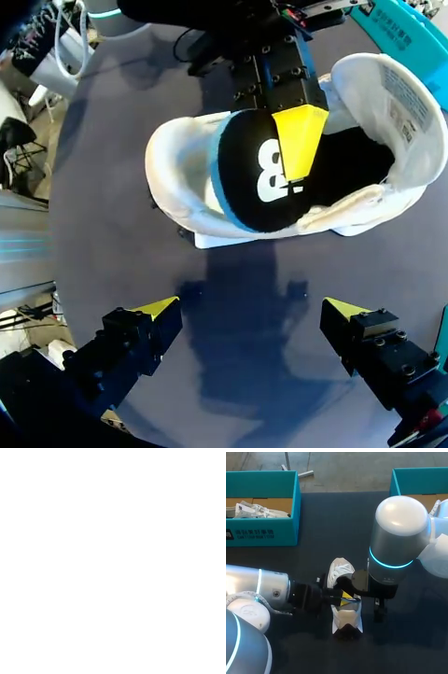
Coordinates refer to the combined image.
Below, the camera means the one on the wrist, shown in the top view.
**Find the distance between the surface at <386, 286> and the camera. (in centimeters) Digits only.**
17

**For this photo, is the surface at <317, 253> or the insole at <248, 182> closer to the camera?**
insole at <248, 182>

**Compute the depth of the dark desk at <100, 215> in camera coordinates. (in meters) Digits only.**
0.21

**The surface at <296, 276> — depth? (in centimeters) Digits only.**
19

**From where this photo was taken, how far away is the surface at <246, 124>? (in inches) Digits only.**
3

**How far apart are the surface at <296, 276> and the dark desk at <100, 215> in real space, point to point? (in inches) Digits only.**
9

